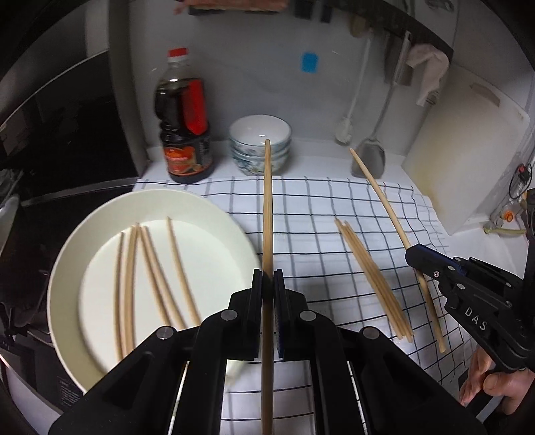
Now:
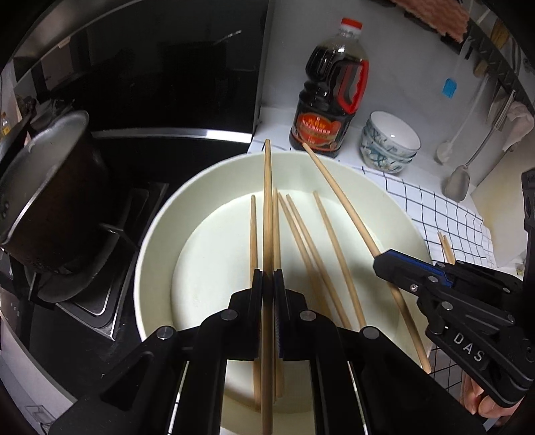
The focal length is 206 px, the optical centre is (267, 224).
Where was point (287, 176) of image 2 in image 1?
[143, 210]
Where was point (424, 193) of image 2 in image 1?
[312, 183]
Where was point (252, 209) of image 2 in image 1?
[120, 245]
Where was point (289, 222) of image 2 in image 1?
[143, 249]
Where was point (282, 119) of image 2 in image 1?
hidden
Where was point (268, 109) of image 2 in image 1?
[154, 148]
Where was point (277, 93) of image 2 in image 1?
[155, 132]
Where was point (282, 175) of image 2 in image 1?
[139, 211]
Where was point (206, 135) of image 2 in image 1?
[108, 185]
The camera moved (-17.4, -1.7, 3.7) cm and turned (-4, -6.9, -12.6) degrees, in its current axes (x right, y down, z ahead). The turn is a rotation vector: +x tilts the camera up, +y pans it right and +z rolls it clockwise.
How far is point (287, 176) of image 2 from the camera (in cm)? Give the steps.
Match in image 1: (143, 210)
Lens distortion: too large to triangulate
Estimated depth ≈ 25.2 cm
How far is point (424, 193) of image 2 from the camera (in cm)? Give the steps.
Match in image 1: (312, 183)
Lens distortion: too large to triangulate
Estimated depth ≈ 33.2 cm
